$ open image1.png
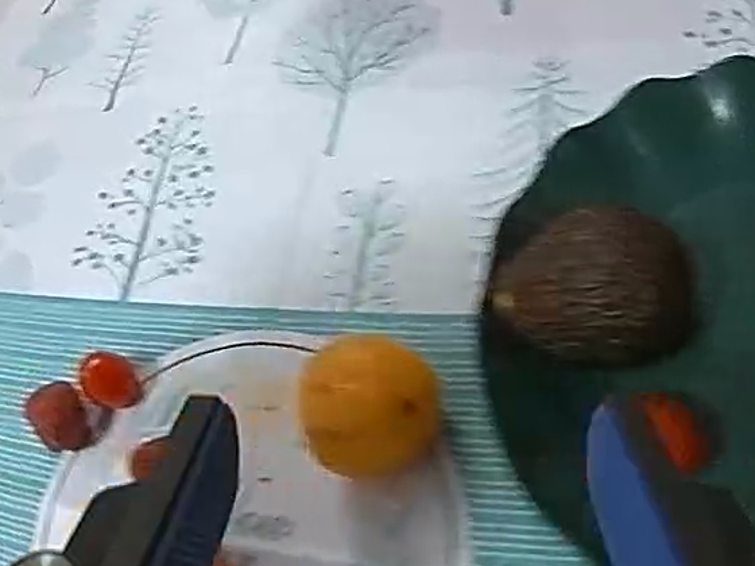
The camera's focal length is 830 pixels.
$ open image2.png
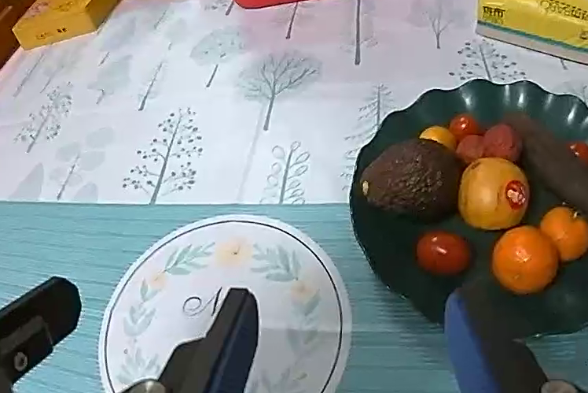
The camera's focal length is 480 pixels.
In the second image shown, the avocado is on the right.
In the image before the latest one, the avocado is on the right.
